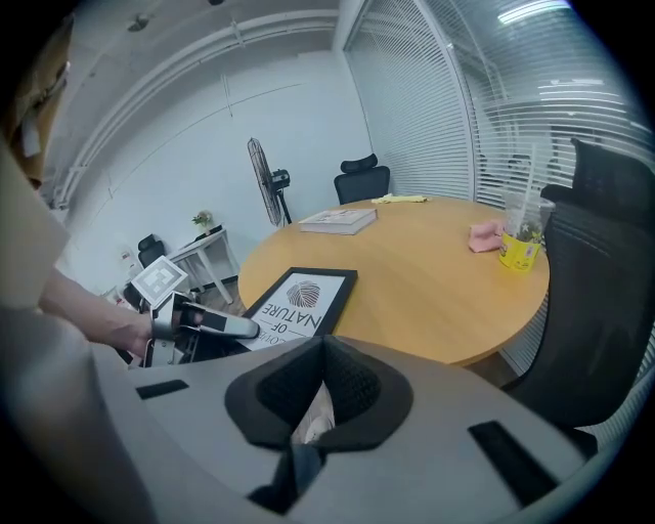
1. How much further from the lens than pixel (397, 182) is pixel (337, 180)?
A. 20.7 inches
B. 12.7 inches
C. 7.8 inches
C
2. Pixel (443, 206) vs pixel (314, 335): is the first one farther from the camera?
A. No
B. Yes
B
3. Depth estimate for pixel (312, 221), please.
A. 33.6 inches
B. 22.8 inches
B
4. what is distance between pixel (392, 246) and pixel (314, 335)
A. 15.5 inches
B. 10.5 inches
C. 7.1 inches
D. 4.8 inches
B
